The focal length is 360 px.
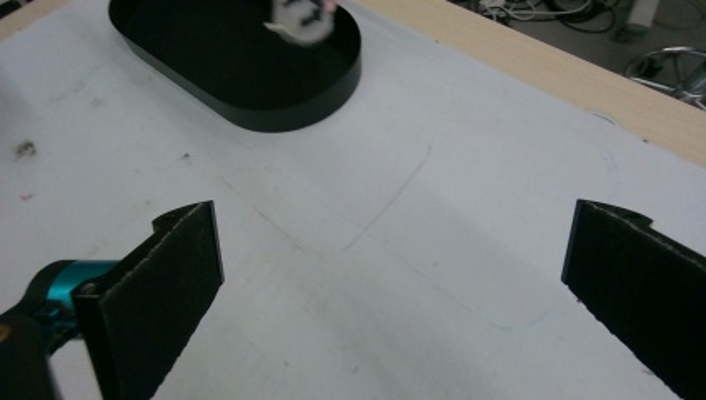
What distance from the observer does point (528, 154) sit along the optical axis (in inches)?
11.41

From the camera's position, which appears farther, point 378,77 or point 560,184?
point 378,77

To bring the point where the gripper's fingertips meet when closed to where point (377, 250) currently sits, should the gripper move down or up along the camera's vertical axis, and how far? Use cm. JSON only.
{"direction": "down", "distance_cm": 3.0}

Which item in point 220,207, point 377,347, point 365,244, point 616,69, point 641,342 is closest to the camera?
point 641,342

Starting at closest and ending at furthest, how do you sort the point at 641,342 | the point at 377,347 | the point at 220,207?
the point at 641,342 < the point at 377,347 < the point at 220,207

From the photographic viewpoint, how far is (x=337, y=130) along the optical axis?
0.32m

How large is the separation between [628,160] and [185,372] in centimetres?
35.6

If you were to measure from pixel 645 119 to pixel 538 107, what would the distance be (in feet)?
0.28

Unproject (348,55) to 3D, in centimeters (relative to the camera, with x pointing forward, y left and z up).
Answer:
(34.9, 0.4, 13.9)

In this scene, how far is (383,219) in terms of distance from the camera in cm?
27.2

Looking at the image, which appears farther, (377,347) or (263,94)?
(263,94)

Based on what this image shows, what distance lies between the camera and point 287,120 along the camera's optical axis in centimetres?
30.4

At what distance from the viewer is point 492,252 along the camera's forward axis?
255 mm

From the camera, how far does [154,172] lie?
0.31 metres

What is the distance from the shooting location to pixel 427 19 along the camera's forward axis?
0.40 m

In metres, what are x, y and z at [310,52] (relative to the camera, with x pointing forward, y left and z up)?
(0.362, 0.042, 0.147)

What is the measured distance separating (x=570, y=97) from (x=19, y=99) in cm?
53.2

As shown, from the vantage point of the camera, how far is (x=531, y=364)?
220 mm

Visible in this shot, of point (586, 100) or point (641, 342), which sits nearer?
point (641, 342)

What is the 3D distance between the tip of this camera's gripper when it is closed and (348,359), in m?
0.15

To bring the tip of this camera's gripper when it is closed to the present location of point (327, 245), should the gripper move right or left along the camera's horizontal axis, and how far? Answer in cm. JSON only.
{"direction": "left", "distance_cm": 2.7}

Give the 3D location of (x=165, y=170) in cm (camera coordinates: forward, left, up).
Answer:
(30.7, 15.9, 2.4)

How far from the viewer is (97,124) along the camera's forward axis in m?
0.34

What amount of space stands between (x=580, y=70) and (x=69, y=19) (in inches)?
22.23

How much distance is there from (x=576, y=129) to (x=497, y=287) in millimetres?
157

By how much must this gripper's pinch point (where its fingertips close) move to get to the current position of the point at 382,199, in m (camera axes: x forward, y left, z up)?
(0.168, -0.014, 0.007)

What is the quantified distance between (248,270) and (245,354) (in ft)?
0.18
